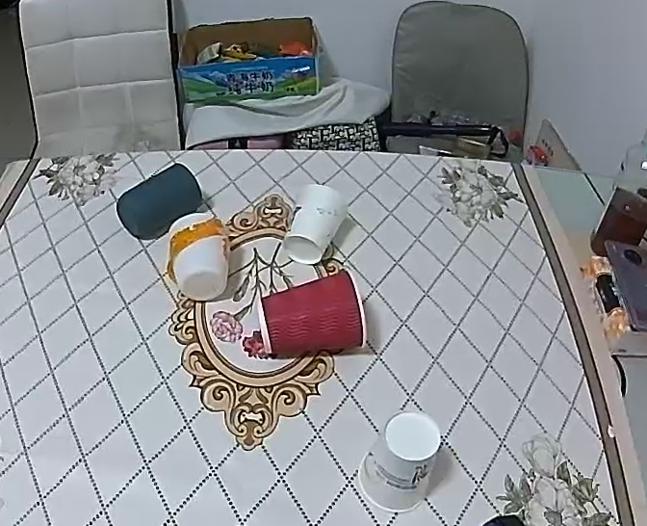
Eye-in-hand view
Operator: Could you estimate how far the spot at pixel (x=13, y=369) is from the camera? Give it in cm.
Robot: 62.3 centimetres.
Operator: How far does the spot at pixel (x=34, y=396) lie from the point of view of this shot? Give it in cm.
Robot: 59.9 centimetres.
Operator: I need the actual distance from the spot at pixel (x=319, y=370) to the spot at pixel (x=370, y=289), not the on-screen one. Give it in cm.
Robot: 14.8 centimetres.
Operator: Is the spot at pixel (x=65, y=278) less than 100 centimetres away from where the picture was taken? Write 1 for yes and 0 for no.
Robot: 1
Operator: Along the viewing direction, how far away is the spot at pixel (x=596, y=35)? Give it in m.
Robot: 1.214 metres.
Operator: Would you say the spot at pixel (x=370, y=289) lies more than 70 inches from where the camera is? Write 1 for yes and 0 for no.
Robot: 0
